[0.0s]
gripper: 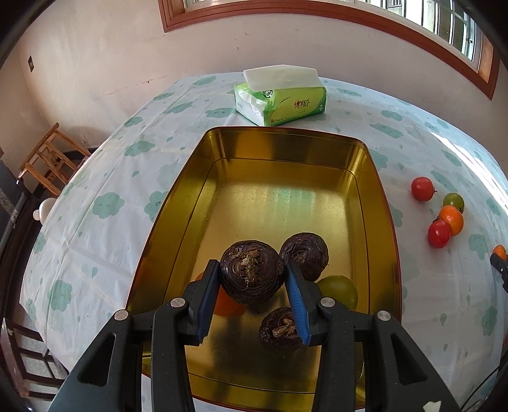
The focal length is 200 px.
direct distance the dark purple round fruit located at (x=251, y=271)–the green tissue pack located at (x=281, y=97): 10 inches
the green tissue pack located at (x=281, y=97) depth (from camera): 10 inches
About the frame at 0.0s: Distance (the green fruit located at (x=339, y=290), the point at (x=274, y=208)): 4 inches
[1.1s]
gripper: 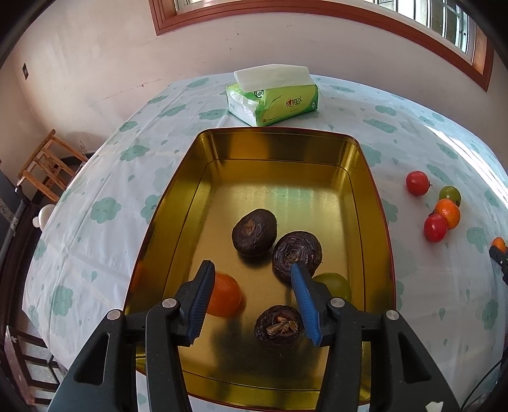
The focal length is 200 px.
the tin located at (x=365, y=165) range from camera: 6 inches
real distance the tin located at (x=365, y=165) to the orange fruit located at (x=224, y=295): 6 inches
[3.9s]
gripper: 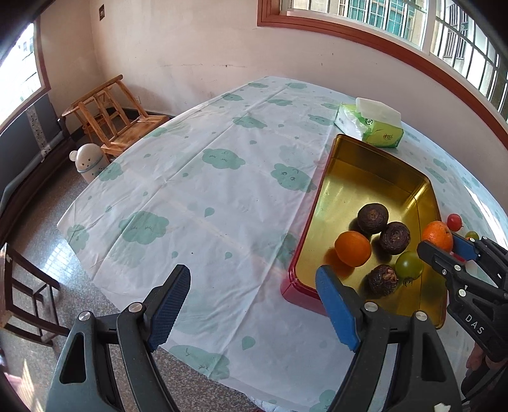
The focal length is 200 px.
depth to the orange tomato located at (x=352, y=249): 7 inches
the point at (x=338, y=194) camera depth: 10 inches
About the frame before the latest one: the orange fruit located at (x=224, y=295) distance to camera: 5 inches
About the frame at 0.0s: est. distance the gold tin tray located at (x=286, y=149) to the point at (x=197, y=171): 4 inches
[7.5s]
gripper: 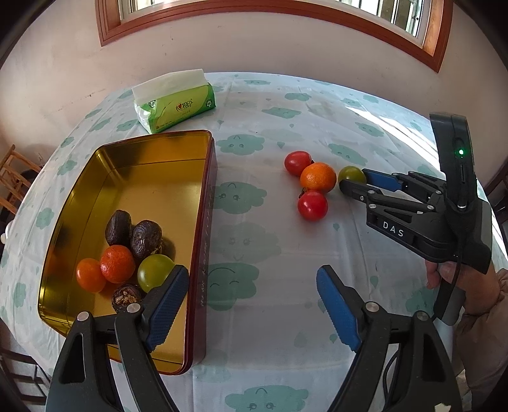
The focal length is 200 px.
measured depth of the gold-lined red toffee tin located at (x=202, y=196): 6 inches
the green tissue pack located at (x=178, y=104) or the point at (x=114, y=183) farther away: the green tissue pack located at (x=178, y=104)
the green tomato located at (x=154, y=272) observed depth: 5 inches
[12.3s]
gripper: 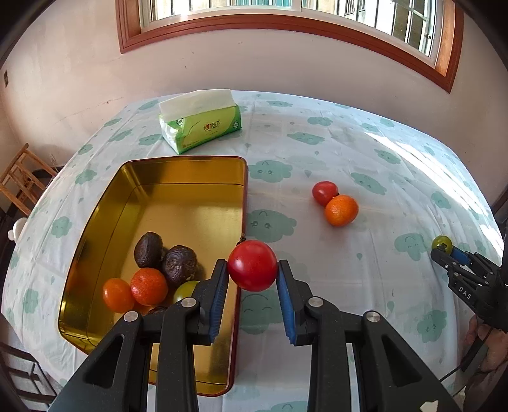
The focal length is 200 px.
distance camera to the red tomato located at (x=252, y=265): 4 inches
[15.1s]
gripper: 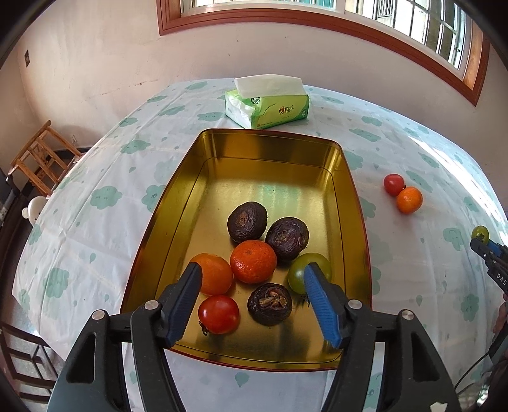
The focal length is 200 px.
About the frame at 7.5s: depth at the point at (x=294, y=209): 8 inches
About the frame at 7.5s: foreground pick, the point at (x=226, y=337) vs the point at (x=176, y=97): the point at (x=226, y=337)
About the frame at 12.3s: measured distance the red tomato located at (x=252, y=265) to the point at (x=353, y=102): 33 inches
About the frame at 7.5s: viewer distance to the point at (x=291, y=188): 9 inches
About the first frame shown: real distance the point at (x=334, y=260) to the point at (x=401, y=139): 11 inches
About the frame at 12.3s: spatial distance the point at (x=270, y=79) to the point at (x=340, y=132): 18 inches
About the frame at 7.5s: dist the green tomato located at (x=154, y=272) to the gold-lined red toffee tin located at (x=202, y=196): 3 inches
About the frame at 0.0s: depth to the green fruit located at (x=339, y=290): 4 inches
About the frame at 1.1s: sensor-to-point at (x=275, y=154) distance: 9 inches
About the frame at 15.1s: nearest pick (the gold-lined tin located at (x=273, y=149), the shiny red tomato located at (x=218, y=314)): the shiny red tomato
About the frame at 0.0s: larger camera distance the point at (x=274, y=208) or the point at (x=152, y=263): the point at (x=274, y=208)
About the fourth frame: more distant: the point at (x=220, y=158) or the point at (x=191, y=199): the point at (x=220, y=158)
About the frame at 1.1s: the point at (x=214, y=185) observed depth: 9 inches
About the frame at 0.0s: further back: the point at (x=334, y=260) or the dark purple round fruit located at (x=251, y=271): the point at (x=334, y=260)
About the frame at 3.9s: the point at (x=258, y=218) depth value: 9 inches
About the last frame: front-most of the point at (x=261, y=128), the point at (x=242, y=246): the point at (x=242, y=246)
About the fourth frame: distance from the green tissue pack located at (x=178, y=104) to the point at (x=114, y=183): 6 inches
